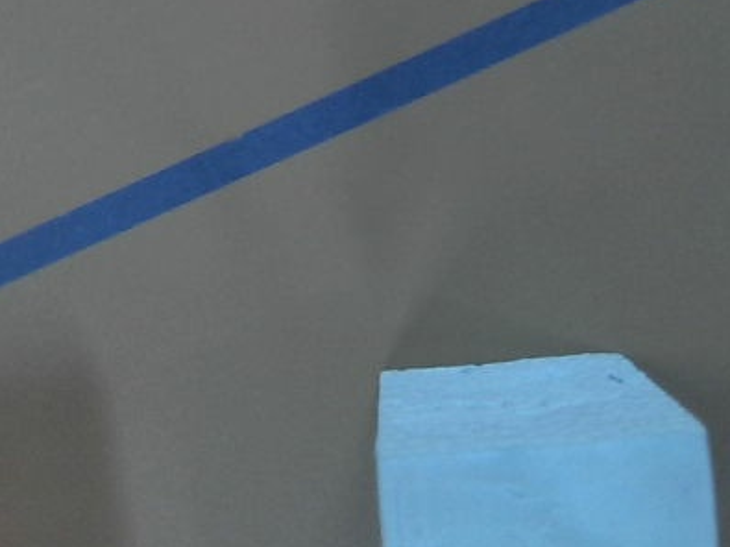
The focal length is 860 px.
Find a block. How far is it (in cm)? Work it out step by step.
Position in the image: (549, 479)
Opposite edges: (377, 475), (714, 475)
Size in the image = 714 - 377 = 337 px
Actual size ≈ 5.8 cm
Depth = focal length * actual size / size in the image = 860 * 5.8 / 337 = 14.8 cm
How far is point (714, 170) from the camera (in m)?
0.207
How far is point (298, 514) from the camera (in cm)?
21.2
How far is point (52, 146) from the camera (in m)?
0.211
